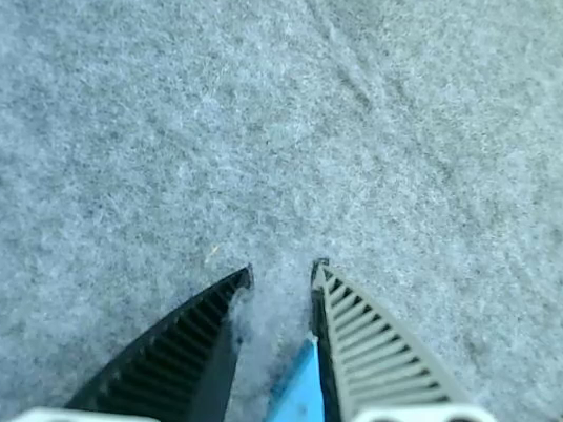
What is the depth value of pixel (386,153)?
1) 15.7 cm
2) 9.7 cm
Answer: 1)
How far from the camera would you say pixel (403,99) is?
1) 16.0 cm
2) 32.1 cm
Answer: 1)
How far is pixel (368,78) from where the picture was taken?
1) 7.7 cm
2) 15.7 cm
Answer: 2)
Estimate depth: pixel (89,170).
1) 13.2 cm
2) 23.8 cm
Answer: 1)
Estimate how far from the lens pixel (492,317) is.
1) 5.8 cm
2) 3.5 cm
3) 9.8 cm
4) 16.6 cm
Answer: 4)
